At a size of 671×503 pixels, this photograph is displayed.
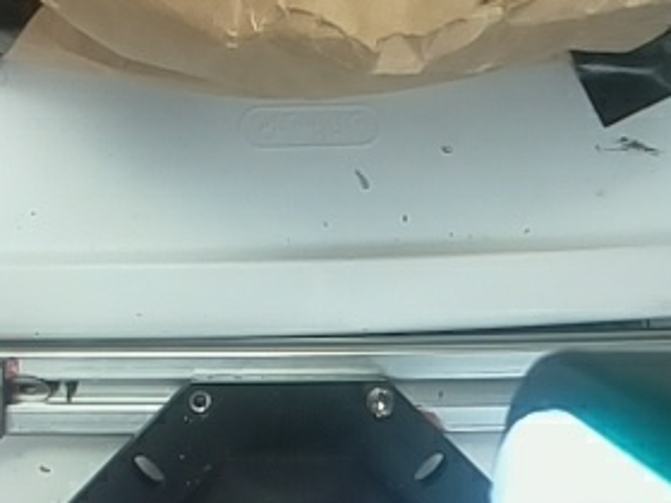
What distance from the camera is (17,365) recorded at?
27.0cm

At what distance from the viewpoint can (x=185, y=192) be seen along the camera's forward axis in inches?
10.83

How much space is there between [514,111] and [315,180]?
75 millimetres

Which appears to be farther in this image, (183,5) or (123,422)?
(123,422)

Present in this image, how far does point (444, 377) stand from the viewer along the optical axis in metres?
0.29

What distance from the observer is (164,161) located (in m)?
0.27

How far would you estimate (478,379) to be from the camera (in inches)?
11.69

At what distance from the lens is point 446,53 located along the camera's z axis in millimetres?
167

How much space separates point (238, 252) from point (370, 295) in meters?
0.05

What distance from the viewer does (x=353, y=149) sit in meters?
0.28

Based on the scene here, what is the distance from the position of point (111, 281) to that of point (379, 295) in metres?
0.09

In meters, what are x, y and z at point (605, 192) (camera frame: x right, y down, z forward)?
(0.096, -0.021, 0.300)

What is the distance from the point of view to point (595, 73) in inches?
11.31

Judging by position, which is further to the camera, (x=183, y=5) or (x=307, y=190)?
(x=307, y=190)

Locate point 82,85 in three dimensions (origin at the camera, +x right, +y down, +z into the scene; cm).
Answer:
(-8.8, -5.8, 26.6)

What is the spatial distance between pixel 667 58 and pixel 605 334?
10.0 cm

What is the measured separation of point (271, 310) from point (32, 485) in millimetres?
107

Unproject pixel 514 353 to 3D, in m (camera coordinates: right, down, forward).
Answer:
(0.062, 0.035, 0.297)

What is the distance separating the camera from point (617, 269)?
301mm

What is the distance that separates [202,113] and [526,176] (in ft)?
0.38
